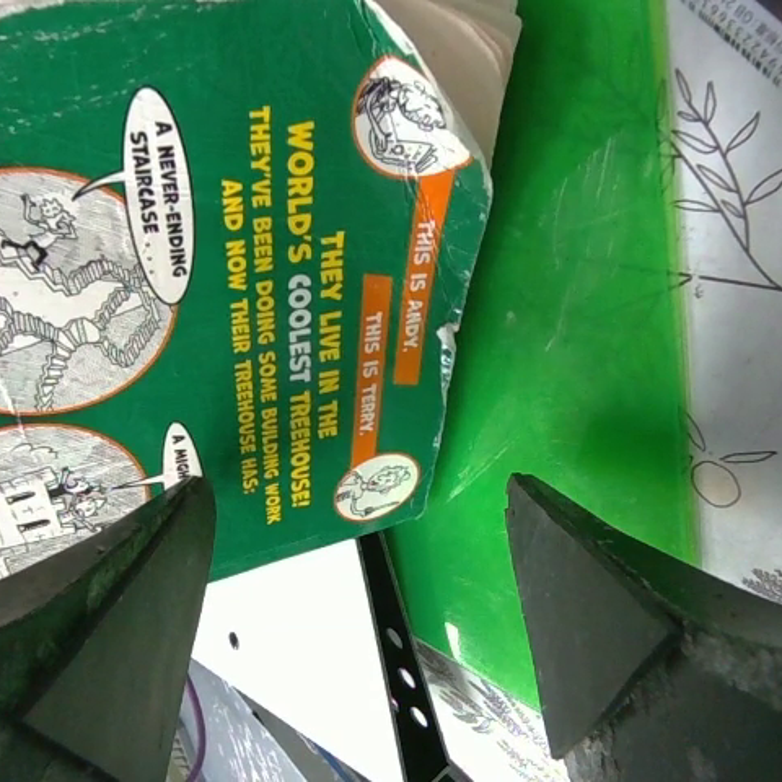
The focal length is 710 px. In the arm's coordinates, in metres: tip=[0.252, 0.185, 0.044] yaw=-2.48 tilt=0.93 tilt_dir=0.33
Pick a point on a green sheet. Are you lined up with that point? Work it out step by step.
Green sheet: at (571, 390)
Spot straight below the gripper: (489, 417)
Offset right in the picture: about 0.020 m
Offset up in the picture: about 0.017 m
Picture right, in the arm's axes = (cos(yaw), sin(yaw)) = (cos(-2.48), sin(-2.48)) = (-0.789, -0.614)
Picture up, in the arm's axes = (-sin(yaw), cos(yaw)) = (0.614, -0.789)
Move = offset right * picture right + offset up * picture up = 0.020 * (-0.789, -0.614) + 0.017 * (0.614, -0.789) = (-0.005, -0.026) m
New position = tip + move = (0.252, 0.185) + (-0.005, -0.026) = (0.247, 0.159) m
Distance to move = sqrt((-0.005)^2 + (-0.026)^2) = 0.026 m
Lined up (within 0.02 m)? 0.026 >= 0.02, so no
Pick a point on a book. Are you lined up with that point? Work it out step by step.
Book: at (75, 232)
Spot straight below the gripper: (489, 417)
Offset right in the picture: about -0.020 m
Offset up in the picture: about 0.060 m
Picture right, in the arm's axes = (cos(yaw), sin(yaw)) = (cos(-2.48), sin(-2.48)) = (-0.789, -0.614)
Picture up, in the arm's axes = (-sin(yaw), cos(yaw)) = (0.614, -0.789)
Move = offset right * picture right + offset up * picture up = -0.020 * (-0.789, -0.614) + 0.060 * (0.614, -0.789) = (0.053, -0.035) m
New position = tip + move = (0.252, 0.185) + (0.053, -0.035) = (0.305, 0.150) m
Distance to move = sqrt(0.053^2 + (-0.035)^2) = 0.064 m
Lined up (within 0.02 m)? 0.064 >= 0.02, so no
